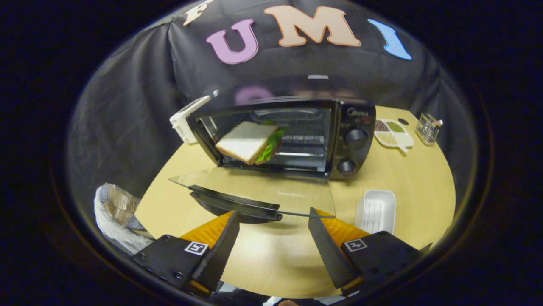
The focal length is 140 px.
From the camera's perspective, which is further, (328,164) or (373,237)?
(328,164)

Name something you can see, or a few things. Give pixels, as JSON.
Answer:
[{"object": "wooden tabletop", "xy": [407, 178]}, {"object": "toaster oven", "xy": [289, 136]}]

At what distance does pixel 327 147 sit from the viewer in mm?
225

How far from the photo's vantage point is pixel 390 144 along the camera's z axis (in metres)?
0.300

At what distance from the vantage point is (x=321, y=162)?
285 millimetres

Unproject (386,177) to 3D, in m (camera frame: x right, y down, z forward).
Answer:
(0.263, 0.052, 0.247)

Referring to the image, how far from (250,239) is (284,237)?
70mm

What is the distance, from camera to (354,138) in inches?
6.77

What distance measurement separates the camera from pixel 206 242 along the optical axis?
0.075m

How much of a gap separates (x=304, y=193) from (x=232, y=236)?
202 millimetres

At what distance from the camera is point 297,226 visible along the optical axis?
235 mm

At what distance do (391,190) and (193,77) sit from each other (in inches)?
42.85

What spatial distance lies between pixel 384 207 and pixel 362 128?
0.621ft

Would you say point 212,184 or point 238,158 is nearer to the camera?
point 238,158

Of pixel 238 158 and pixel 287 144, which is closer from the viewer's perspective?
pixel 238 158

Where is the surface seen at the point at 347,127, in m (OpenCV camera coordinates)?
(0.103, -0.050, 0.174)

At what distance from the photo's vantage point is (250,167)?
1.092 ft

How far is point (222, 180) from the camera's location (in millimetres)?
357
